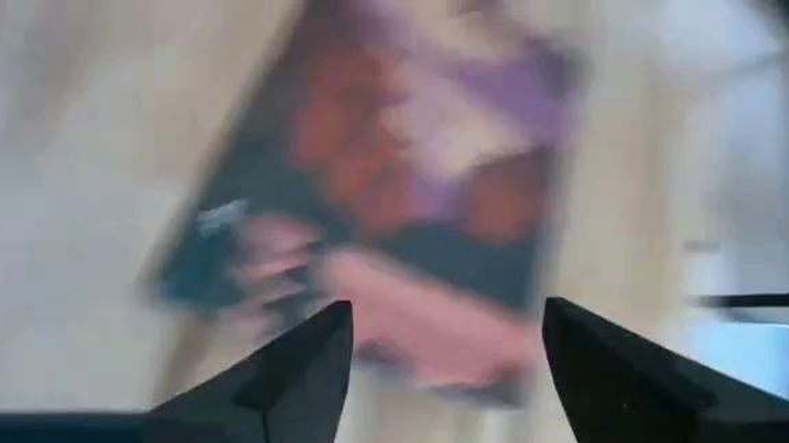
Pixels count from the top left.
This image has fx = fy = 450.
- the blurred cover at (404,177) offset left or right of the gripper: 16 mm left.
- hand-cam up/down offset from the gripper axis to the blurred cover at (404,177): 6 mm up.
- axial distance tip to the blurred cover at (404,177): 134 mm.
